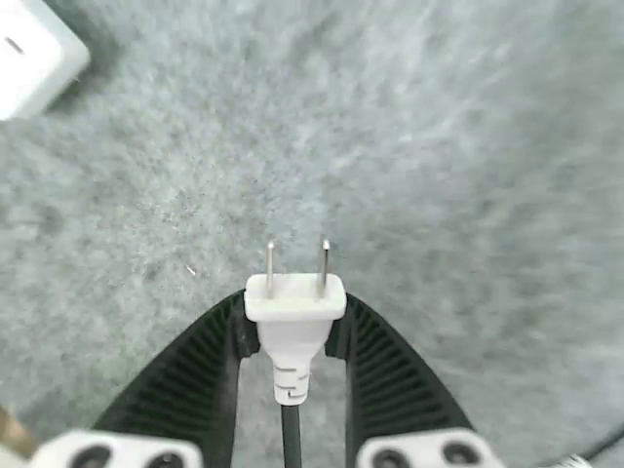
The range offset of point x=205, y=265 beyond the two-prong plug at x=292, y=292 is six centimetres.
In camera coordinates, point x=48, y=407 has a depth of twenty centimetres.
Relative to the camera, point x=373, y=229 sits at a depth of nineteen centimetres.
Point x=36, y=406 sits twenty centimetres from the camera.
Point x=255, y=255 lies at roughly eighteen centimetres from the camera.
